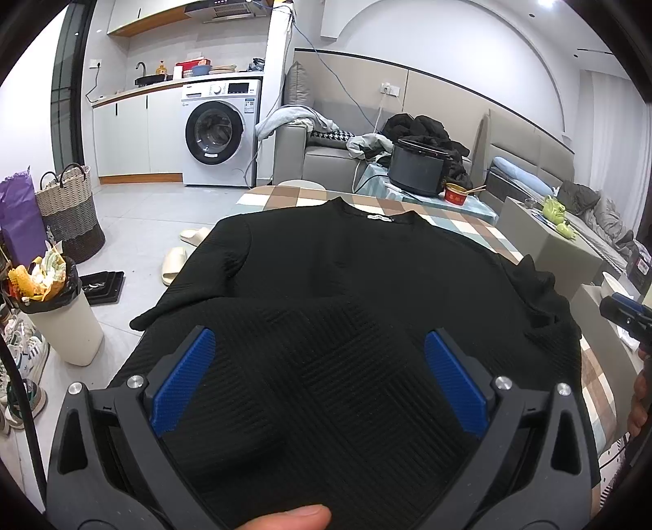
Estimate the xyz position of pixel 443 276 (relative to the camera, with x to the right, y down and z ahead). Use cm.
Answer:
(21.1, 3.2, 39.1)

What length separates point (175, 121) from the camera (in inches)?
72.41

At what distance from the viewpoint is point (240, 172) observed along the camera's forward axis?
207.6 centimetres

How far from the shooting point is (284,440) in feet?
0.538

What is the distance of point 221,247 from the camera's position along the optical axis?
40.3cm

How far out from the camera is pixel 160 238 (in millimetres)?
1382

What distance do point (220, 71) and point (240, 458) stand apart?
8.644ft

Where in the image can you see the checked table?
(461, 228)

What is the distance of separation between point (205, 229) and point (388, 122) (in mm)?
1924

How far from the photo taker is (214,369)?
0.668 feet

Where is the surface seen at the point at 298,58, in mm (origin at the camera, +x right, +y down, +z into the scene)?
(-204, -2007, 1966)

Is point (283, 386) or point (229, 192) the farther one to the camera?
point (229, 192)

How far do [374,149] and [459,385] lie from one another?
1.883m

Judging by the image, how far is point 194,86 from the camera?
1.644 m

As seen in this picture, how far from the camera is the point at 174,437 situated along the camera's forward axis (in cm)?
13.9

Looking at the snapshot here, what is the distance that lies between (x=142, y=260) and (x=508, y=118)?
147.68 inches

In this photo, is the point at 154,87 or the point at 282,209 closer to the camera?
the point at 282,209

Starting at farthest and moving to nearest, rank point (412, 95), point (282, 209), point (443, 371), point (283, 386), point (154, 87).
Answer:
point (412, 95), point (154, 87), point (282, 209), point (283, 386), point (443, 371)
